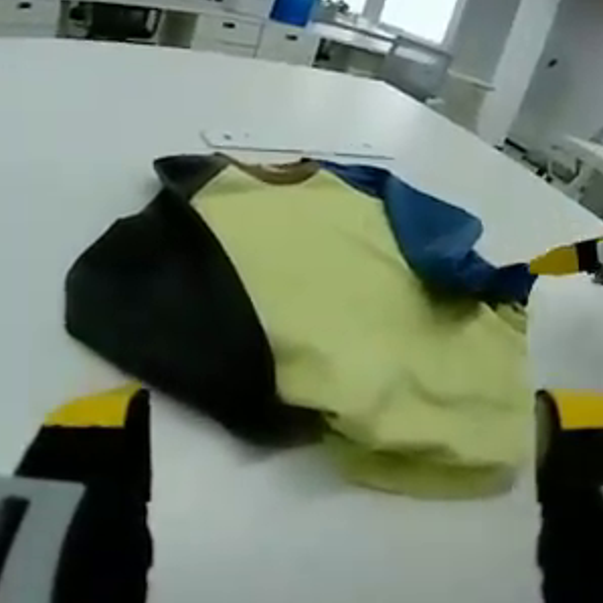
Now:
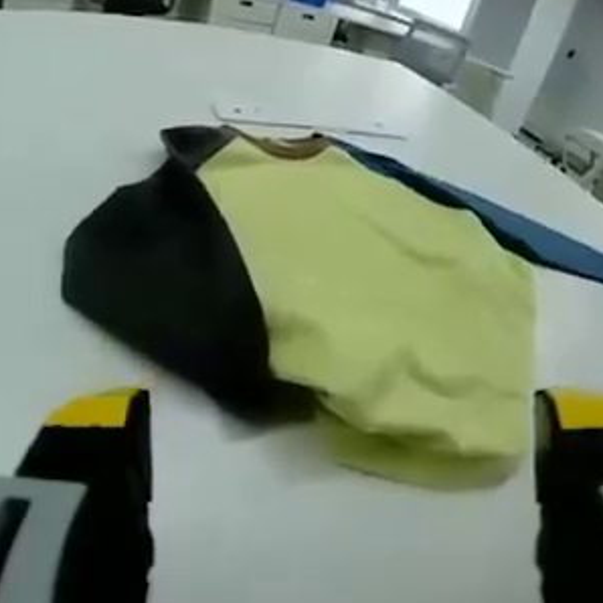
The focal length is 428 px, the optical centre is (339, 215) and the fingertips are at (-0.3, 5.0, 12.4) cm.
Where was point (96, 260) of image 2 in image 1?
[98, 292]
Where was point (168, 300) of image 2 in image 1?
[173, 330]
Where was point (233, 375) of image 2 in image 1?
[241, 400]
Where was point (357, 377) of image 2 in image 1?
[361, 397]
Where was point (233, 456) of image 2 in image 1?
[243, 478]
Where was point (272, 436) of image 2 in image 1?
[281, 458]
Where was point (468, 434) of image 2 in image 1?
[468, 446]
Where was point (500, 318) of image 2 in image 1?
[494, 333]
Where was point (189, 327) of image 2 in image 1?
[194, 355]
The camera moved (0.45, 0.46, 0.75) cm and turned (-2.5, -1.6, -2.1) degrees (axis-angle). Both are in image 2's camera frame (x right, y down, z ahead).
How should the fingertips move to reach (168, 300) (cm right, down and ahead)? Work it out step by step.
Same point in image 1: (173, 330)
Lens distortion: too large to triangulate
Estimated depth ≈ 21.0 cm
Right of the camera ≈ -9.0 cm
Down from the camera ≈ 4.5 cm
From the fingertips = (right, down, depth) − fingertips = (-9.0, 4.5, 21.0) − (-0.3, 5.0, 12.4) = (-8.7, -0.5, 8.6) cm
Would closing now pinch that exact spot? no
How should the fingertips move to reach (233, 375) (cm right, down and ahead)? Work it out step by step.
Same point in image 1: (241, 400)
Lens distortion: too large to triangulate
Estimated depth ≈ 19.0 cm
Right of the camera ≈ -5.1 cm
Down from the camera ≈ 7.6 cm
From the fingertips = (right, down, depth) − fingertips = (-5.1, 7.6, 19.0) − (-0.3, 5.0, 12.4) = (-4.8, 2.6, 6.6) cm
Would closing now pinch that exact spot? no
